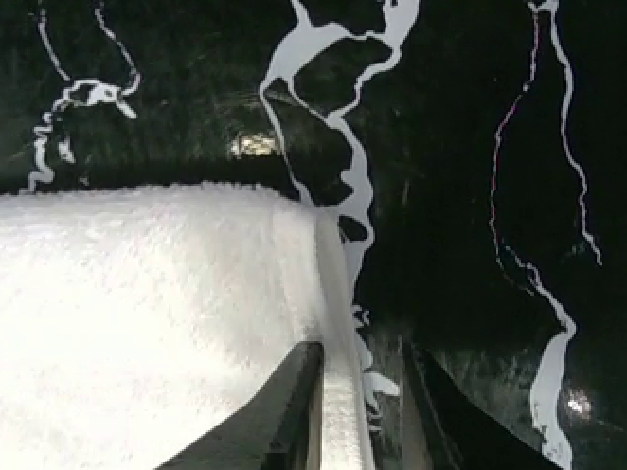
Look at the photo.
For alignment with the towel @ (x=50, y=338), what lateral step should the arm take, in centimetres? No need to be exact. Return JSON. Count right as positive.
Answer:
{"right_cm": -7}
